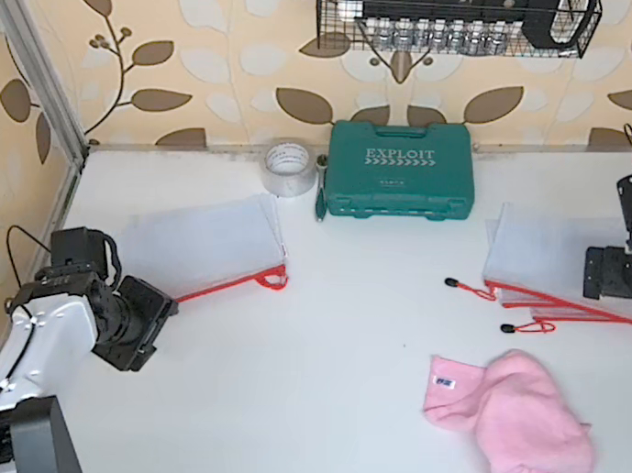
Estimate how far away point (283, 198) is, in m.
1.16
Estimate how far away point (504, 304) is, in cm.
101.8
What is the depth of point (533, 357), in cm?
96.7
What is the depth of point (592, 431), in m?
0.90
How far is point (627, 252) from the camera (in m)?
0.85
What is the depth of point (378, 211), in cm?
110.7
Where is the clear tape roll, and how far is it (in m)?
(289, 169), 1.192 m
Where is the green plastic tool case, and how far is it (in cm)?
(424, 171), 114.9 cm
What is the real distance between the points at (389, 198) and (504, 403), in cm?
38.8
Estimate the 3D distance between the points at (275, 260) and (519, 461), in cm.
46.5
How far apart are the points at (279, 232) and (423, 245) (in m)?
0.24
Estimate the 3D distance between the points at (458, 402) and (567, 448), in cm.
15.2
